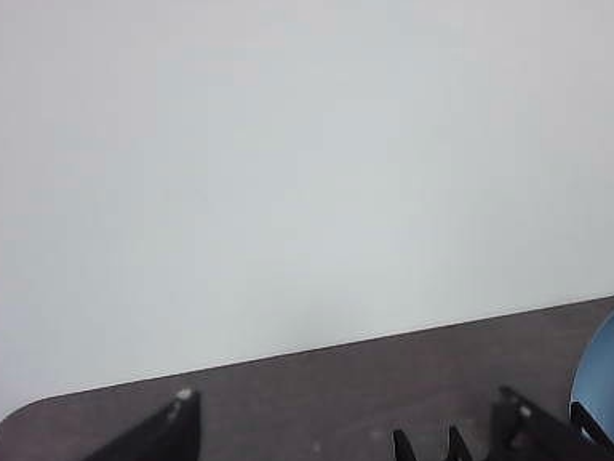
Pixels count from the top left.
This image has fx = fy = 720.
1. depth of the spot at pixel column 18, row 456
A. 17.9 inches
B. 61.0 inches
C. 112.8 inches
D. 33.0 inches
D
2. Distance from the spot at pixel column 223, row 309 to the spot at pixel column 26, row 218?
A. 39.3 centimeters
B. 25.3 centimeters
B
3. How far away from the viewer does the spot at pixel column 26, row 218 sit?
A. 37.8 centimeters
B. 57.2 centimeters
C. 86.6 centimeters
C
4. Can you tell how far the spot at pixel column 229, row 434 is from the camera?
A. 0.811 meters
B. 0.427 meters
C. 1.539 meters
A
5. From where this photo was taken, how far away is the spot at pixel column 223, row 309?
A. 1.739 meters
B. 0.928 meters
B
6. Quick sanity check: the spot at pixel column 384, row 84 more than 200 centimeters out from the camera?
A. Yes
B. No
B
